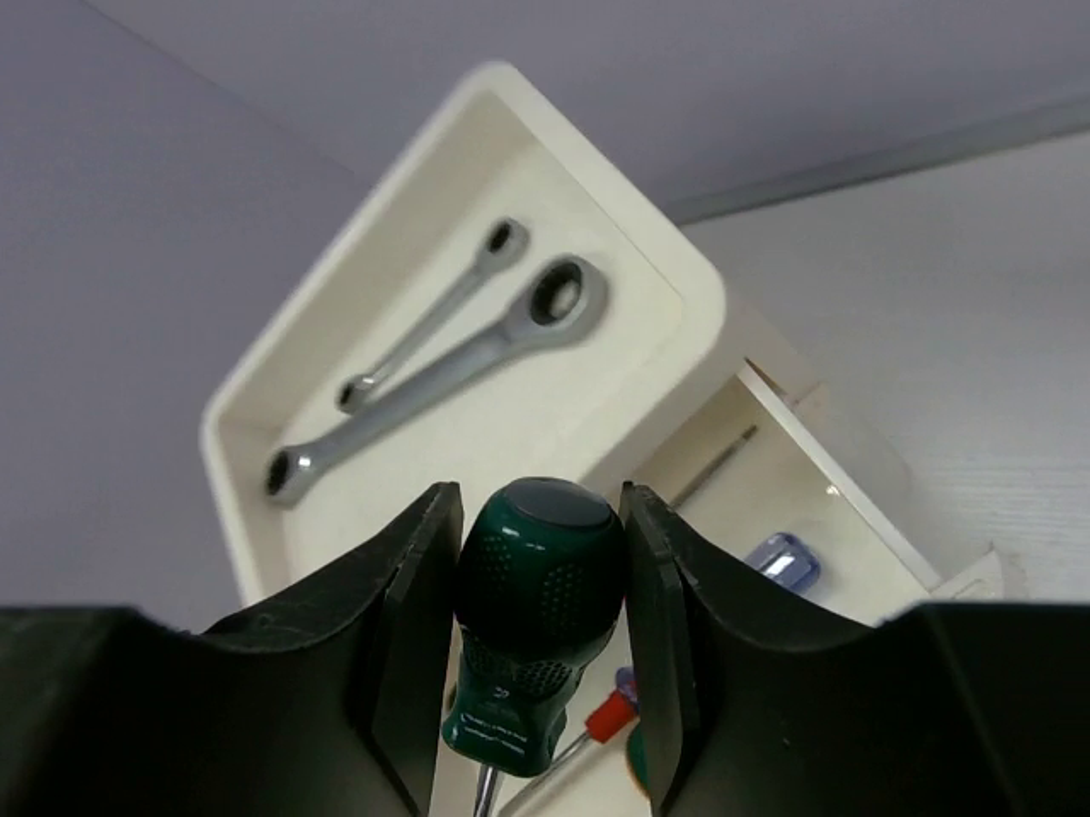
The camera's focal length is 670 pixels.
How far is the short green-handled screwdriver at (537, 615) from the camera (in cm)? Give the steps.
Real size ≈ 5.9 cm
Edge pixels: (523, 777), (549, 480)
Size in the image = √((549 − 523)² + (777 − 480)²) = 298 px
Depth = focal length × real size / size in the image = 670 × 5.9 / 298 = 13.3 cm
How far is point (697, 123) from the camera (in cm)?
48.3
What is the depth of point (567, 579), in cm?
12.3
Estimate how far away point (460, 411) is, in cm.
29.4
